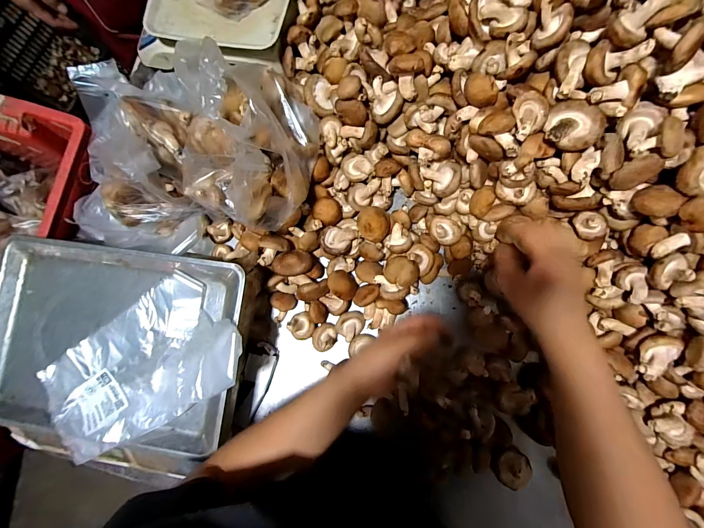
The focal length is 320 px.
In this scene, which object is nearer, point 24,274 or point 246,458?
point 246,458

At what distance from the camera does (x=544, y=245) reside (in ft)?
1.062

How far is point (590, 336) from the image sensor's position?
0.308m

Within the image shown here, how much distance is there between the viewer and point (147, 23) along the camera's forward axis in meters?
0.504

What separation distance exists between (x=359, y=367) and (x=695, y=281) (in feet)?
1.222

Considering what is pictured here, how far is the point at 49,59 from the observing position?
158.5 centimetres

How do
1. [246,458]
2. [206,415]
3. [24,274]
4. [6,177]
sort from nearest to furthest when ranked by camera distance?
[246,458] → [206,415] → [24,274] → [6,177]

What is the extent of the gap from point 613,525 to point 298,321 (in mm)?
401

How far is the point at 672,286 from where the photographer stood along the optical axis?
1.234ft

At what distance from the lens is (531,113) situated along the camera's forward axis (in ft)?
1.162

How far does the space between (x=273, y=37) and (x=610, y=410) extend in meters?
0.618

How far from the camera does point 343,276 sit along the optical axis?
0.487 metres

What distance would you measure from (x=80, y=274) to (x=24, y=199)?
352mm

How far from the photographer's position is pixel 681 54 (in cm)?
30.2

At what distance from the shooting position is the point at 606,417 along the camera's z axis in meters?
0.286

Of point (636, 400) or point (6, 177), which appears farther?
point (6, 177)

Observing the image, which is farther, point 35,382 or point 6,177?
point 6,177

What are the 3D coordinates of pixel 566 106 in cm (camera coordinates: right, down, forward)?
(23.5, -17.2, 35.5)

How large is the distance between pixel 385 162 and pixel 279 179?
0.507 ft

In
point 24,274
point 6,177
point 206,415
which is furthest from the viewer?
point 6,177

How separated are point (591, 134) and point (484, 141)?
0.105 metres

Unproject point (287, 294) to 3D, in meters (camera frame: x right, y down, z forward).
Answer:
(-0.101, 0.048, 0.512)

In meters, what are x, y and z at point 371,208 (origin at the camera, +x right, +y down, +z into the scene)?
(0.028, -0.082, 0.479)
